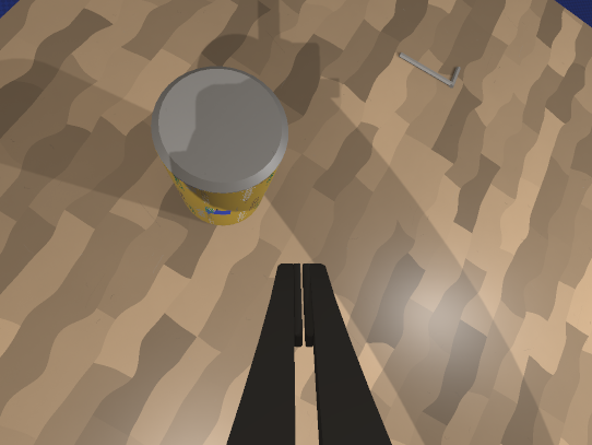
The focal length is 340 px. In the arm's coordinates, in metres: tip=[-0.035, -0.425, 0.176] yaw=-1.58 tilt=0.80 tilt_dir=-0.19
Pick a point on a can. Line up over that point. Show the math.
Can: pixel (220, 141)
Spot straight below the gripper: (249, 271)
Offset right in the image ≈ -0.025 m
Offset up in the image ≈ 0.060 m
Image right, in the arm's axes = (cos(yaw), sin(yaw)) = (cos(-1.58), sin(-1.58)) = (-0.009, -1.000)
Image up, in the arm's axes = (-sin(yaw), cos(yaw)) = (1.000, -0.009)
Move = offset right * image right + offset up * image up = -0.025 * (-0.009, -1.000) + 0.060 * (1.000, -0.009) = (0.060, 0.024) m
Target = tip + move = (-0.035, -0.425) + (0.060, 0.024) = (0.025, -0.401) m
Distance to move = sqrt(0.060^2 + 0.024^2) = 0.065 m
Lined up to begin with (within 0.02 m)? 0.065 >= 0.02, so no
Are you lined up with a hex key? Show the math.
Hex key: pixel (430, 71)
Spot straight below the gripper: (249, 271)
Offset right in the image ≈ 0.174 m
Offset up in the image ≈ 0.198 m
Image right, in the arm's axes = (cos(yaw), sin(yaw)) = (cos(-1.58), sin(-1.58)) = (-0.009, -1.000)
Image up, in the arm's axes = (-sin(yaw), cos(yaw)) = (1.000, -0.009)
Move = offset right * image right + offset up * image up = 0.174 * (-0.009, -1.000) + 0.198 * (1.000, -0.009) = (0.196, -0.176) m
Target = tip + move = (-0.035, -0.425) + (0.196, -0.176) = (0.161, -0.601) m
Distance to move = sqrt(0.196^2 + (-0.176)^2) = 0.263 m
Lined up (within 0.02 m)? 0.263 >= 0.02, so no
